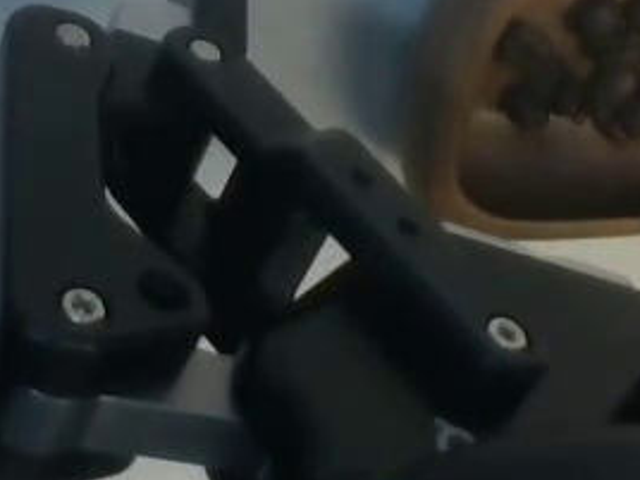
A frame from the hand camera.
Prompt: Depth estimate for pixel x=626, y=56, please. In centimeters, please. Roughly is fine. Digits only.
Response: 28

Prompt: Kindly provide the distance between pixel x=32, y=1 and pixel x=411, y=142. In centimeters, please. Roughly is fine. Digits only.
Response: 7

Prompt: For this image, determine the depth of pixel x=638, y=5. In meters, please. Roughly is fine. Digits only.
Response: 0.27

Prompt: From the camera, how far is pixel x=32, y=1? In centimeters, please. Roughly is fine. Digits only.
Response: 26

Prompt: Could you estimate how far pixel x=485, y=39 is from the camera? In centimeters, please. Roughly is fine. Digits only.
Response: 25

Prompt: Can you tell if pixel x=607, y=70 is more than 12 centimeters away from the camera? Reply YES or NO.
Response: YES

